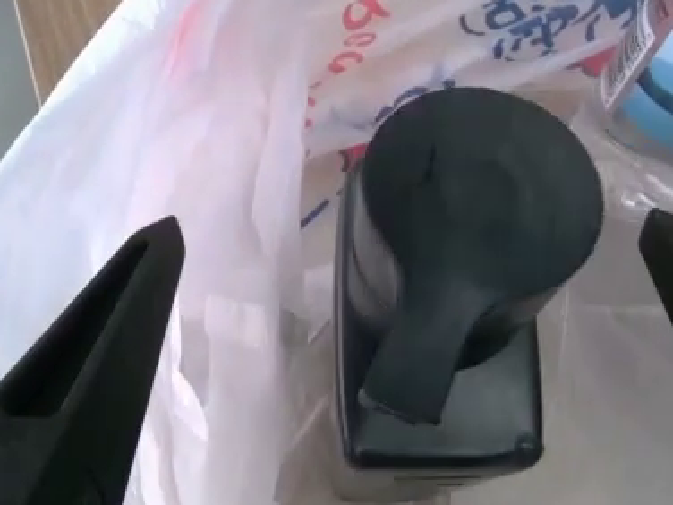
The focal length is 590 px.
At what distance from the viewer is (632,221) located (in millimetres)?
213

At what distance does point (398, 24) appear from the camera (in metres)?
0.178

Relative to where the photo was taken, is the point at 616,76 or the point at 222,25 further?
the point at 616,76

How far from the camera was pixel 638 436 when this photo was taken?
172 mm

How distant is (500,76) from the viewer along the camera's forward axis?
0.205 metres

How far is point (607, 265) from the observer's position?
21.0cm

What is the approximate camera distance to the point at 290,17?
149mm

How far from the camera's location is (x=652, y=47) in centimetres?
16.6

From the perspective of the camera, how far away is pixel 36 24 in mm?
263

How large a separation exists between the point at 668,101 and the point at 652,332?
0.078 meters

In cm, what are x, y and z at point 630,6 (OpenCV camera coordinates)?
(10.6, -8.9, 20.5)

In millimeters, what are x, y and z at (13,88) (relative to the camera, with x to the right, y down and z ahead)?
(-594, -302, 1099)

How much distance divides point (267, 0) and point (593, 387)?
0.489ft

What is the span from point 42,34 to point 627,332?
0.267 meters

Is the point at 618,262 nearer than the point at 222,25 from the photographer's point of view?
No

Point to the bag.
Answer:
[222, 212]

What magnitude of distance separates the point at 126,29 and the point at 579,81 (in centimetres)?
16.6

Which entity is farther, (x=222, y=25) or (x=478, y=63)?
(x=478, y=63)

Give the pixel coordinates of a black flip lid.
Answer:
(460, 265)
